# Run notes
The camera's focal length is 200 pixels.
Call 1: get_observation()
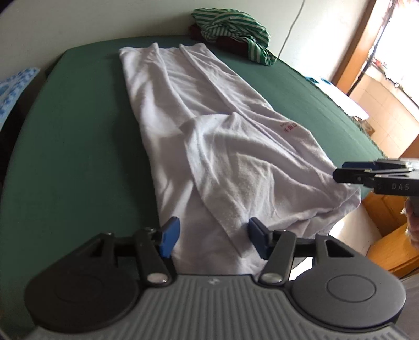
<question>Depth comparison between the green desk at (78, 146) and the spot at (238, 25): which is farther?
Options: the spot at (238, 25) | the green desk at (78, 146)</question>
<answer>the spot at (238, 25)</answer>
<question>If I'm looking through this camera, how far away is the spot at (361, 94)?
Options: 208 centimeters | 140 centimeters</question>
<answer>208 centimeters</answer>
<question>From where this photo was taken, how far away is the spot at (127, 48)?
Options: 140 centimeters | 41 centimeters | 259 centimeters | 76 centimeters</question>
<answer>41 centimeters</answer>
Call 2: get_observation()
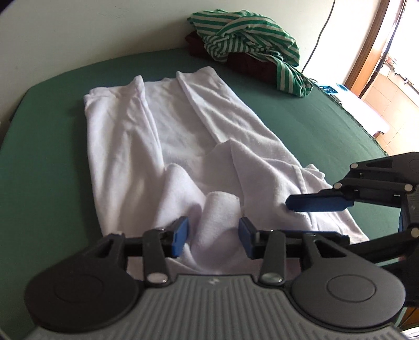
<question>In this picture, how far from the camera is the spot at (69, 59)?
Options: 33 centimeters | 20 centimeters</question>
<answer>33 centimeters</answer>
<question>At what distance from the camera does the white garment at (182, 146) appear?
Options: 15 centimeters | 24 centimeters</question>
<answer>24 centimeters</answer>
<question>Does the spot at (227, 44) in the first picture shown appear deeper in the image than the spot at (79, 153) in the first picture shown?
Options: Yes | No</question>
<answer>Yes</answer>
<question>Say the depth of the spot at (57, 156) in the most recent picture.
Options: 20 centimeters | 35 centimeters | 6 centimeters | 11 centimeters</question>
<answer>20 centimeters</answer>
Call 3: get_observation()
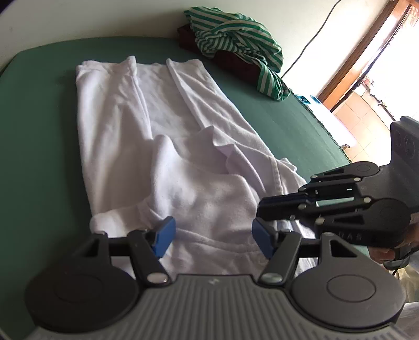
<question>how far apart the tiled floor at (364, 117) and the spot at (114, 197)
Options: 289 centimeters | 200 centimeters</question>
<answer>289 centimeters</answer>
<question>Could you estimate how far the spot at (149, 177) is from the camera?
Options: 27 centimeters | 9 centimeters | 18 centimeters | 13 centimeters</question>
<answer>18 centimeters</answer>
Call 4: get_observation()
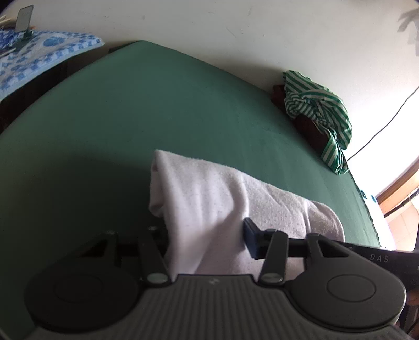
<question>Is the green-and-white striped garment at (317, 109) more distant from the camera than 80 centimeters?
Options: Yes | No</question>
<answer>No</answer>
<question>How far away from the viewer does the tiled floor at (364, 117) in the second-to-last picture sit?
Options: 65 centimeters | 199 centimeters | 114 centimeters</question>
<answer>199 centimeters</answer>
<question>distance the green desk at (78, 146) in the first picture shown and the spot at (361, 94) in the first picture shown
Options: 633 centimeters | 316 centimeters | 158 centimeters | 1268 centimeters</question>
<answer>316 centimeters</answer>
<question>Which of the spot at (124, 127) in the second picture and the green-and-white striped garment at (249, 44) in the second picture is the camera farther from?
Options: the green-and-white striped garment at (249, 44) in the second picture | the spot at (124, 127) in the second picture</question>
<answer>the green-and-white striped garment at (249, 44) in the second picture</answer>
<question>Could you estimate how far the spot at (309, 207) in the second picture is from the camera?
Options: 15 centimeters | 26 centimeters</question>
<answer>15 centimeters</answer>
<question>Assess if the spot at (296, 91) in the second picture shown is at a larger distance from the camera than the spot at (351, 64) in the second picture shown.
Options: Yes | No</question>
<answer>No</answer>
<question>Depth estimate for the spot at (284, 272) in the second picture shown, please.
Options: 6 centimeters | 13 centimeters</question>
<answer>6 centimeters</answer>
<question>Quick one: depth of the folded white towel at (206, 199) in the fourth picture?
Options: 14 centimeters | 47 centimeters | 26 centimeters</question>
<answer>14 centimeters</answer>
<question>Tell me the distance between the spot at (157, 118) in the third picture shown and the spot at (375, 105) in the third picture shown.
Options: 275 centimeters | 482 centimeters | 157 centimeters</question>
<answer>275 centimeters</answer>
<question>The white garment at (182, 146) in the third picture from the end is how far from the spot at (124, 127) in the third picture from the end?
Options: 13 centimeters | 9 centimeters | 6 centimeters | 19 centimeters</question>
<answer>9 centimeters</answer>
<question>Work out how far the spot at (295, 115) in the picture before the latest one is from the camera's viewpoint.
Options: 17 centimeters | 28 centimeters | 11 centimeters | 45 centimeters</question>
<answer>45 centimeters</answer>
